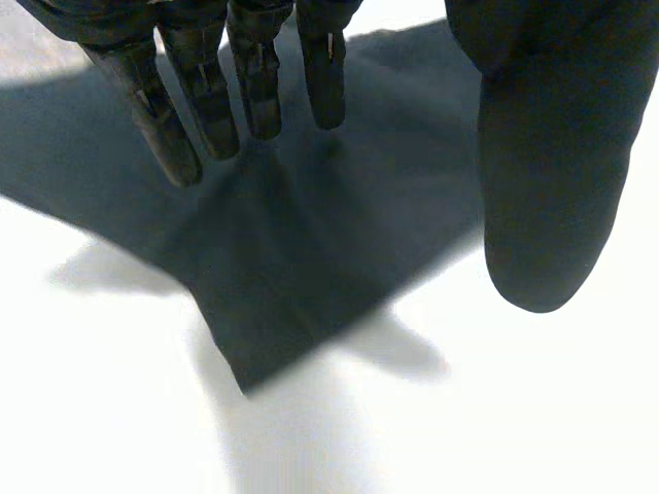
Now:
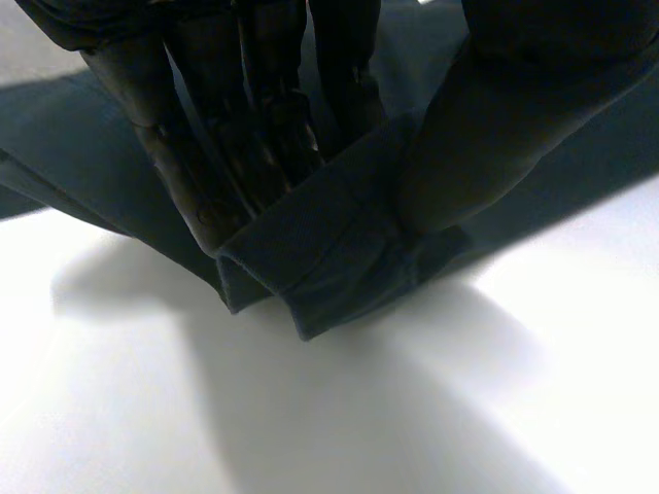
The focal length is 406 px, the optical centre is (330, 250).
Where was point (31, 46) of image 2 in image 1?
out of view
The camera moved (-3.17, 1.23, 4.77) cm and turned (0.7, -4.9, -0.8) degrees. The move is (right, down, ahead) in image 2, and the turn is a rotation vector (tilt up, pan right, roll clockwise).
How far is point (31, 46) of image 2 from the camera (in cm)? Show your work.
In image 1: out of view, so can't triangulate
Estimated depth ≈ 55.3 cm
